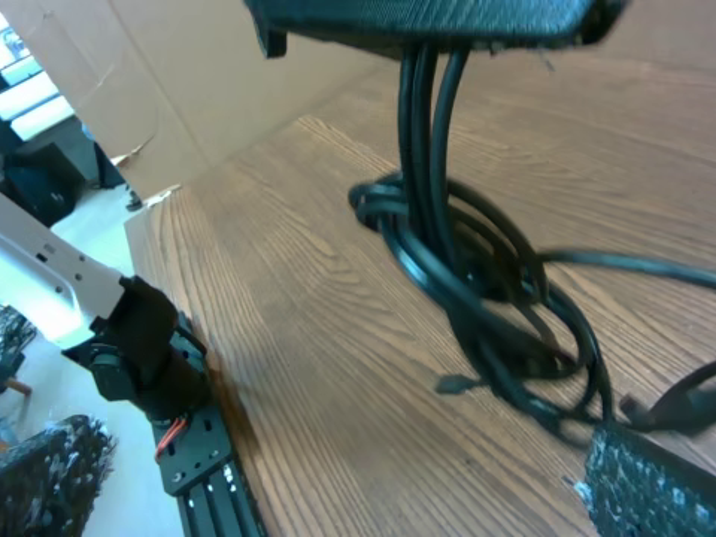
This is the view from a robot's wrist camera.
The photo places the point at 146,339 at a depth of 16 inches.
Of the point at 157,64 and the point at 230,446, the one sitting further away is the point at 157,64.
In this photo, of the point at 643,339 and the point at 378,348, the one closer to the camera is the point at 643,339.
From the viewpoint of this photo, the point at 187,44 is 33 inches away.
The direct distance between the point at 378,348 and the point at 187,44 works out to 26 inches.
